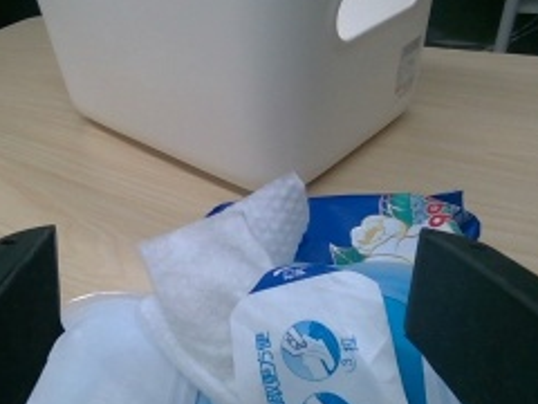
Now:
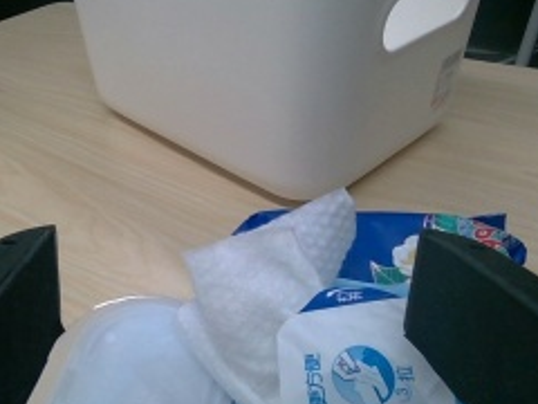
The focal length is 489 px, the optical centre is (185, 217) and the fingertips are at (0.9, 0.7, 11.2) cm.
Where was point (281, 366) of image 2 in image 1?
[234, 348]
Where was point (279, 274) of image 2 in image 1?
[231, 259]
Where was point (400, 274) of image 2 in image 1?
[358, 254]
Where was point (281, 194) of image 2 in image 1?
[249, 187]
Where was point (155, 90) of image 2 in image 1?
[124, 94]
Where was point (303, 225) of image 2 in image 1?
[256, 210]
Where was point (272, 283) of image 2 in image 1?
[225, 267]
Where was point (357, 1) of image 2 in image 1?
out of view
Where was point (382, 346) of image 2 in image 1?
[326, 319]
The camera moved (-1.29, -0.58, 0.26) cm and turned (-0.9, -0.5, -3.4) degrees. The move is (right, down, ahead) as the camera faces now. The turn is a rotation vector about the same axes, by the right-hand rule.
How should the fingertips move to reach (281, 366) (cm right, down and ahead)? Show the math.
Match in image 1: (234, 348)
Lens distortion: small
With the camera's turn undone = (234, 348) rotated by (0.9, 0.5, 3.4) degrees = (230, 343)
Disparity in x = 230 - 281 = -51 px
Pixels from centre = 230 - 185 = 45 px
Depth = (focal length * move right - pixels from centre * move ahead) / disparity = (489 * (-1.29) - 45 * 0.26) / (-51) = (-630.81 - 11.7) / (-51) = -642.51 / (-51) = 12.6 cm
Right of the camera = (x - centre x) * depth / focal length = (281 - 185) * 12.6 / 489 = 2.5 cm
Down from the camera = (y - centre y) * depth / focal length = (366 - 217) * 12.6 / 489 = 3.8 cm
Offset = (right, down, depth) - fingertips = (2.5, 3.8, 12.6) - (0.9, 0.7, 11.2) = (1.6, 3.1, 1.4) cm
Is that point where the fingertips would close? no
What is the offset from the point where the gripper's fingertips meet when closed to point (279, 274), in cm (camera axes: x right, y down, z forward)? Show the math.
Match in image 1: (231, 259)
Lens distortion: small
With the camera's turn undone = (231, 259) rotated by (0.9, 0.5, 3.4) degrees = (233, 254)
Disparity in x = 233 - 279 = -46 px
Pixels from centre = 233 - 185 = 48 px
Depth = (focal length * move right - pixels from centre * move ahead) / disparity = (489 * (-1.29) - 48 * 0.26) / (-46) = (-630.81 - 12.48) / (-46) = -643.29 / (-46) = 14.0 cm
Right of the camera = (x - centre x) * depth / focal length = (279 - 185) * 14.0 / 489 = 2.7 cm
Down from the camera = (y - centre y) * depth / focal length = (274 - 217) * 14.0 / 489 = 1.6 cm
Offset = (right, down, depth) - fingertips = (2.7, 1.6, 14.0) - (0.9, 0.7, 11.2) = (1.8, 0.9, 2.8) cm
Is that point where the fingertips would close? no
